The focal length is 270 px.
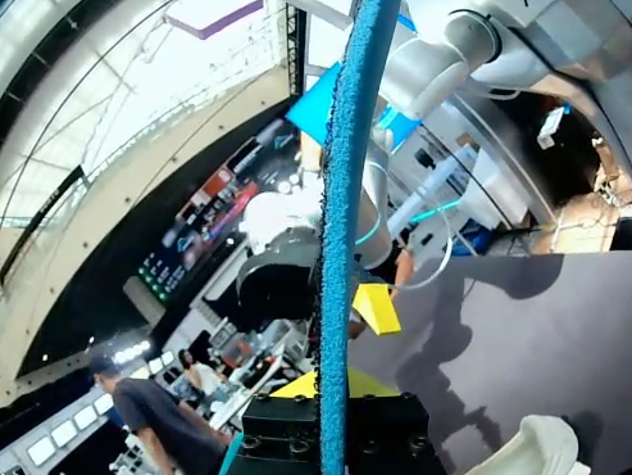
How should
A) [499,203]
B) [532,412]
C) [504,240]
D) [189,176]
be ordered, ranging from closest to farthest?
[532,412] → [499,203] → [504,240] → [189,176]

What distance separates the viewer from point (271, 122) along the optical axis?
632.1 cm

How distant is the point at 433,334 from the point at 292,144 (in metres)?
6.42

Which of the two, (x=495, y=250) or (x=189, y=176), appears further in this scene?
(x=189, y=176)

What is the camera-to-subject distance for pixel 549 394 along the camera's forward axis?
0.681ft

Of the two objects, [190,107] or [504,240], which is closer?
[504,240]

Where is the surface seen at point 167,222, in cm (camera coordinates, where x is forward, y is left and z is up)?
(568.0, 348.1, 41.4)

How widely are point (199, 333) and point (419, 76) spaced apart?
6774 mm

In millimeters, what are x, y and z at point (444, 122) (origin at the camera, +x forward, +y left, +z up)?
(2764, -1480, 1403)

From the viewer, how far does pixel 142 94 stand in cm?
408.7

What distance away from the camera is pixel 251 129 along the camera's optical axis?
20.168 ft

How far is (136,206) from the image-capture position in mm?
5166

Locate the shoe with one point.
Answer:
(524, 469)

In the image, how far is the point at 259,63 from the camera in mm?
5132

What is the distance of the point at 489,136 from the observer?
1.44 metres

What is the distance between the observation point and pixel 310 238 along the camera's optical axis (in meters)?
0.34

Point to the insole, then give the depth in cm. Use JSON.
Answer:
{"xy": [344, 207], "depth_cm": 5.7}

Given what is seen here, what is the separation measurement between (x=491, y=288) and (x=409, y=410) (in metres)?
0.59

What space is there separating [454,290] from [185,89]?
6115mm
